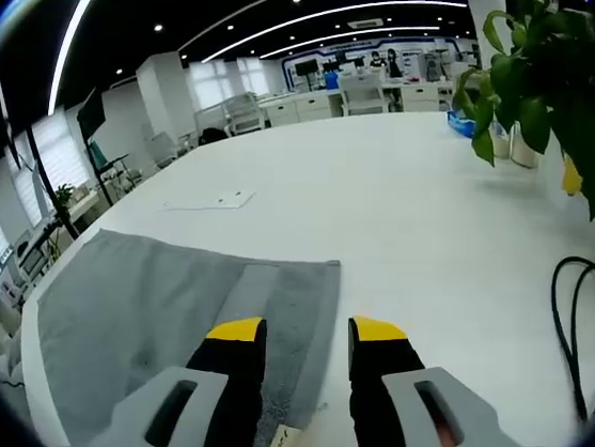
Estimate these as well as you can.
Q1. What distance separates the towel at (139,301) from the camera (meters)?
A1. Approximately 0.218 meters

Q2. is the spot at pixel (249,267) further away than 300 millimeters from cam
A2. No

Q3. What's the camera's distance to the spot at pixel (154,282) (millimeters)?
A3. Approximately 240 millimeters

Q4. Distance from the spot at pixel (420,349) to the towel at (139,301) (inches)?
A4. Approximately 11.6 inches

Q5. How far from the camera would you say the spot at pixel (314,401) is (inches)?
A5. Approximately 4.3 inches

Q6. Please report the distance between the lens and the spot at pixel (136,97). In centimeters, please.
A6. Approximately 344.7 centimeters

